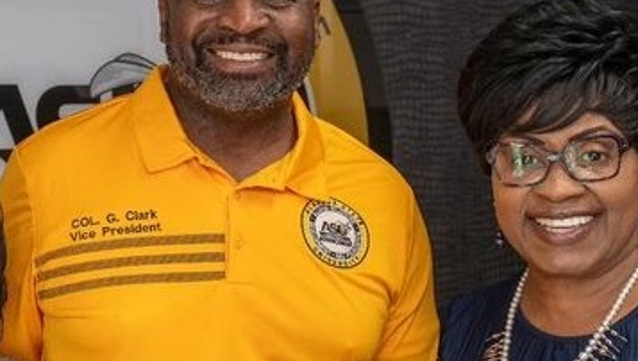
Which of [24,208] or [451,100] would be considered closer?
[24,208]

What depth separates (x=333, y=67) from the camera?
3489 millimetres

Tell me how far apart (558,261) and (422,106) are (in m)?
1.23

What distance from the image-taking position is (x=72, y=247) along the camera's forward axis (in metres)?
2.60

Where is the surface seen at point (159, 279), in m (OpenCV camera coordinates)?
(-0.26, 0.16, 2.58)

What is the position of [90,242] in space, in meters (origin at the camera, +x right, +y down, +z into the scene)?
(-0.37, 0.10, 2.60)

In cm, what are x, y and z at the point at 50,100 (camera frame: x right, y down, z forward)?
(-53, -16, 316)

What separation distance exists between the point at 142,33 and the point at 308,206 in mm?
730

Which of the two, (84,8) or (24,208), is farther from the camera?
(84,8)

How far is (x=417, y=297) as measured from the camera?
277cm

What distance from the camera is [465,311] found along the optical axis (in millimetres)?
2792

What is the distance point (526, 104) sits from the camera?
2421mm

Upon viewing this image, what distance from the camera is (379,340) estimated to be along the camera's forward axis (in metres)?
2.70

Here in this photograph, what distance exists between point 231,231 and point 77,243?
9.9 inches

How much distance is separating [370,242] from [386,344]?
0.18 m

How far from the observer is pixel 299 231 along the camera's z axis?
2.67 metres

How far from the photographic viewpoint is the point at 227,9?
2.66 m

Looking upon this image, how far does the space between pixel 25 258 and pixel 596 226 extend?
3.02ft

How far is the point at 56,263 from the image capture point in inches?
102

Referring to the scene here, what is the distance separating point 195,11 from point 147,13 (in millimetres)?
586
